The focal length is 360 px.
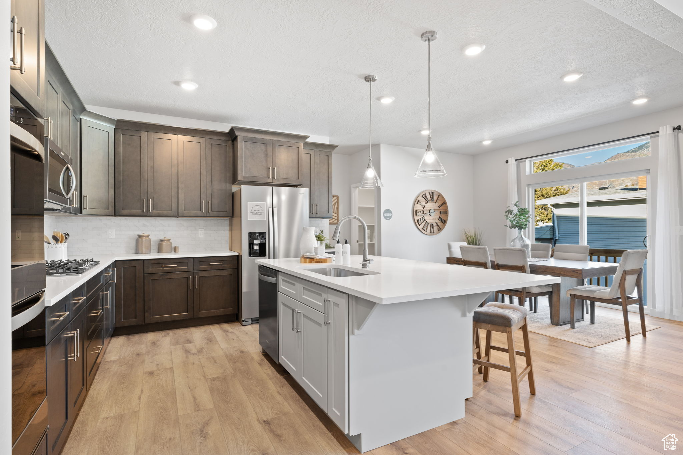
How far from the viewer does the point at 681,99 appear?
161 inches

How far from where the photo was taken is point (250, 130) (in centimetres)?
455

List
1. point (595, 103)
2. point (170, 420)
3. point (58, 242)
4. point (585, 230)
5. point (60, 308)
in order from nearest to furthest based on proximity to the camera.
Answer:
point (60, 308) → point (170, 420) → point (58, 242) → point (595, 103) → point (585, 230)

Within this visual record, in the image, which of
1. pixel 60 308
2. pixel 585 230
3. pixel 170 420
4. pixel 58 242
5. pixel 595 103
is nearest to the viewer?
pixel 60 308

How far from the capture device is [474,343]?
2.81 m

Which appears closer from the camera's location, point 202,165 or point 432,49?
point 432,49

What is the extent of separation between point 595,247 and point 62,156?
640cm

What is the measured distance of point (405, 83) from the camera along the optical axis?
356 centimetres

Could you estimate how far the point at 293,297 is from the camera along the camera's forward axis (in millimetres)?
2529

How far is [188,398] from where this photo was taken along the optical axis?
2.43m

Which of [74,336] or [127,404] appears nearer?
[74,336]

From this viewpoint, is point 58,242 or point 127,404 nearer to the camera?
point 127,404

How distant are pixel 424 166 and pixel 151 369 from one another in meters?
2.74

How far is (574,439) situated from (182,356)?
298cm

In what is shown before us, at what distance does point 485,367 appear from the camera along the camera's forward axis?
2.64 metres

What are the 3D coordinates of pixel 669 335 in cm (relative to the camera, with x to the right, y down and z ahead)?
(336, 111, 371)

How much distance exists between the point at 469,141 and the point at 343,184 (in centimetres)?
239

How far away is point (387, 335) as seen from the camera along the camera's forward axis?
1.89 meters

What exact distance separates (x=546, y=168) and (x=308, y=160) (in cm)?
395

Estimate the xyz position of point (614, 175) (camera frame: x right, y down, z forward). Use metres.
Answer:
(3.81, -0.73, 5.04)

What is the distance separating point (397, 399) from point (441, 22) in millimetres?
2451

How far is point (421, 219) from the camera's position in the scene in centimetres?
668

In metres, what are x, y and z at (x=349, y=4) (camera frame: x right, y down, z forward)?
(0.05, -1.44, 2.34)
